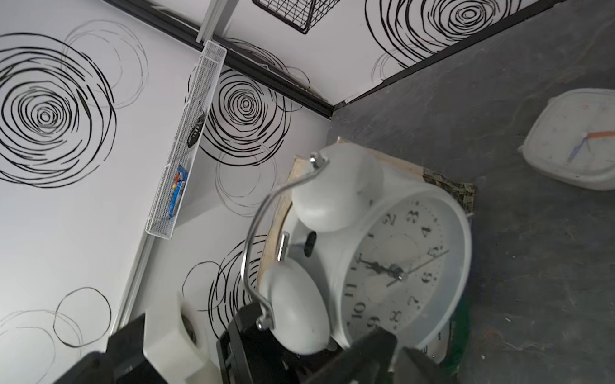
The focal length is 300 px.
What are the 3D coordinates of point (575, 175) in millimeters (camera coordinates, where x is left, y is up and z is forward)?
(-274, 16, 376)

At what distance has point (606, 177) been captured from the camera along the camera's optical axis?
1.183 feet

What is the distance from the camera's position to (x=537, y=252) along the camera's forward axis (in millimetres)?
414

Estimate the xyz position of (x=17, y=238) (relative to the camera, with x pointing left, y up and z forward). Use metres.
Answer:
(0.617, -0.093, 0.545)

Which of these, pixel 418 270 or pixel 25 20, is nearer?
pixel 418 270

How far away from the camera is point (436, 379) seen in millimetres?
87

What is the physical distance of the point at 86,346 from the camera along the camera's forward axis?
0.605m

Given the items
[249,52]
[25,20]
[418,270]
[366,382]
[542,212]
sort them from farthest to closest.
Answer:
[249,52] → [25,20] → [542,212] → [418,270] → [366,382]

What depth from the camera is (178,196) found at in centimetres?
64.4

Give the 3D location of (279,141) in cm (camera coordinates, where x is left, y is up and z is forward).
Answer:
(8.9, 13.8, 89.3)

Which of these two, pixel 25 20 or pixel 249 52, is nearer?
pixel 25 20

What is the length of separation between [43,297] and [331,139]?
0.789 metres

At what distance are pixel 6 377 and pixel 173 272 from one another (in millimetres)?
380

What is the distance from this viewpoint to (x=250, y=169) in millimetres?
841

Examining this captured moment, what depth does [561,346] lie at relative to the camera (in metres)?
0.370

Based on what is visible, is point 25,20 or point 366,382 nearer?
point 366,382

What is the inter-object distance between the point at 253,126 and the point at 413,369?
812 millimetres

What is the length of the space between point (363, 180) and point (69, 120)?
0.747 meters

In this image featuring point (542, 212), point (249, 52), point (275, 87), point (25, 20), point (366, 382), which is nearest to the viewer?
point (366, 382)

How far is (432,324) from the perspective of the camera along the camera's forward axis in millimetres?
210

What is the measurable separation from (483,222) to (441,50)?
14.52 inches

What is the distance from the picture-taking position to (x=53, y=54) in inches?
23.43

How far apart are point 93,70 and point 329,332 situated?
78.1cm
